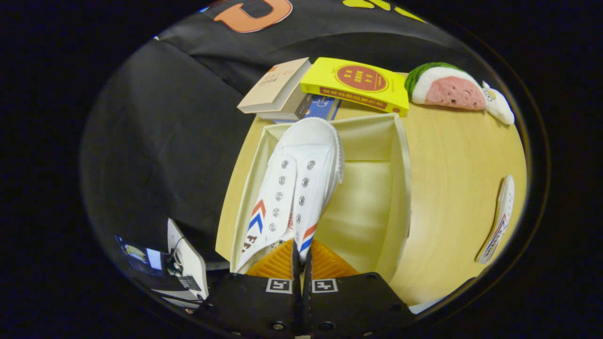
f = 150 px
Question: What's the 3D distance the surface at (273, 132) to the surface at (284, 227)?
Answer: That's roughly 16.0 cm.

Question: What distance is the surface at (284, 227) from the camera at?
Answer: Its depth is about 12.4 cm.

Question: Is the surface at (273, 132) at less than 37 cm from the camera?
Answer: yes

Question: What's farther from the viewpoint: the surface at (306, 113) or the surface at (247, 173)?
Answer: The surface at (247, 173) is the more distant one.

